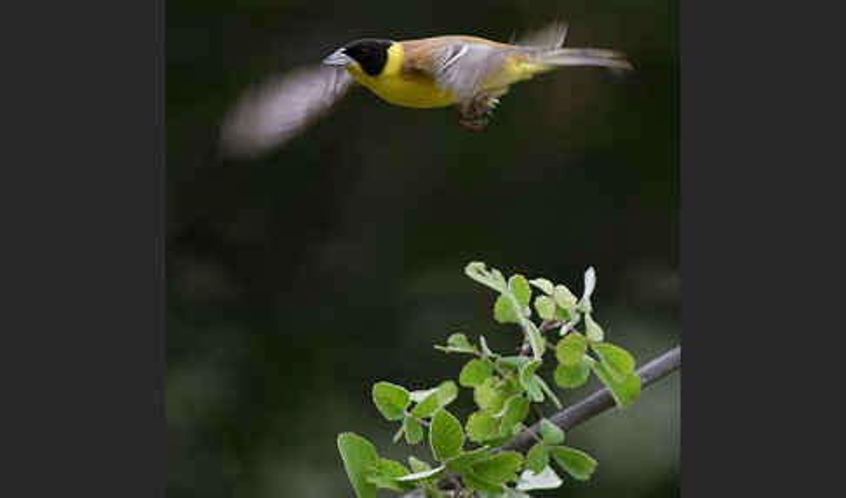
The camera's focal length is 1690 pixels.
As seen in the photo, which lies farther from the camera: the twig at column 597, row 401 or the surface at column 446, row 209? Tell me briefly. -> My answer is the surface at column 446, row 209.
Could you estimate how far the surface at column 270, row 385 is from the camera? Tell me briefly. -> Estimated at 1.070 m.
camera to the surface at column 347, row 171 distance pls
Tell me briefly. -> Its depth is about 1.033 m.
